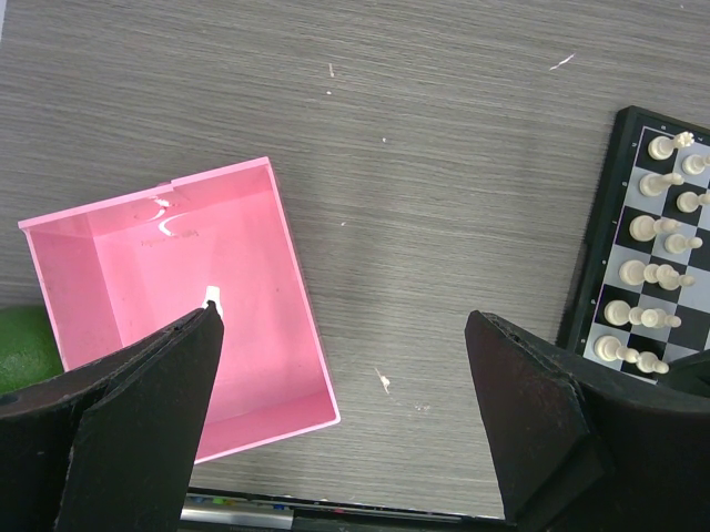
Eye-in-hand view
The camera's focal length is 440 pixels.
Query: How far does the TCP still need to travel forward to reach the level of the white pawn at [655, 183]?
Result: approximately 17.9 centimetres
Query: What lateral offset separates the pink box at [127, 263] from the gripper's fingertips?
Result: left 16.6 centimetres
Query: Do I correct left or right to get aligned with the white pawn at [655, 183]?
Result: right
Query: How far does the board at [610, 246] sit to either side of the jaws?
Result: right 20.1 centimetres
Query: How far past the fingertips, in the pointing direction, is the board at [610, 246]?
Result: approximately 14.3 centimetres
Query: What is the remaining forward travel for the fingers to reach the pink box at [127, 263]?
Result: approximately 12.9 centimetres
